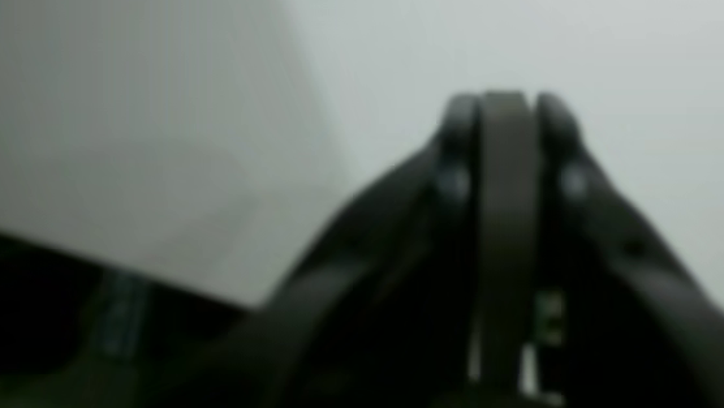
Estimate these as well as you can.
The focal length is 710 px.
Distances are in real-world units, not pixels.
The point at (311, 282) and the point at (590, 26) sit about 0.102 m from each other.
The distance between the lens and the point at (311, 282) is 0.081 m.
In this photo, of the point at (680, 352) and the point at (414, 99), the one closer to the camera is the point at (680, 352).
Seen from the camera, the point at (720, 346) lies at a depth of 0.065 m.
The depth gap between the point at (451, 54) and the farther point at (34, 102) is 0.034 m.
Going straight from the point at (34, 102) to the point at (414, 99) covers 0.098 m.
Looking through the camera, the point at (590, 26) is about 0.151 m away.
